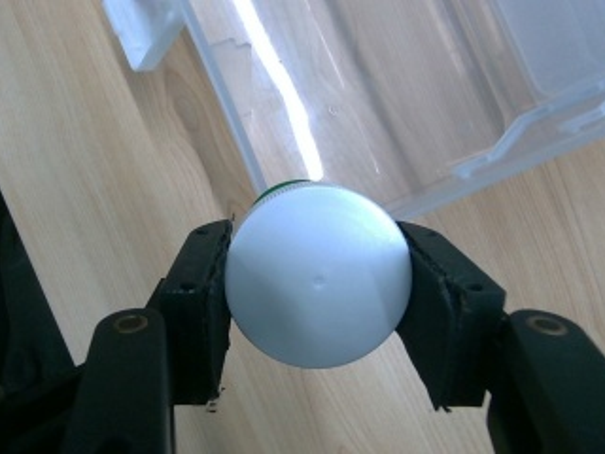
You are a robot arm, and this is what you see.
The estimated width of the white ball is 0.039 m.
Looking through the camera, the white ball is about 0.085 m away.
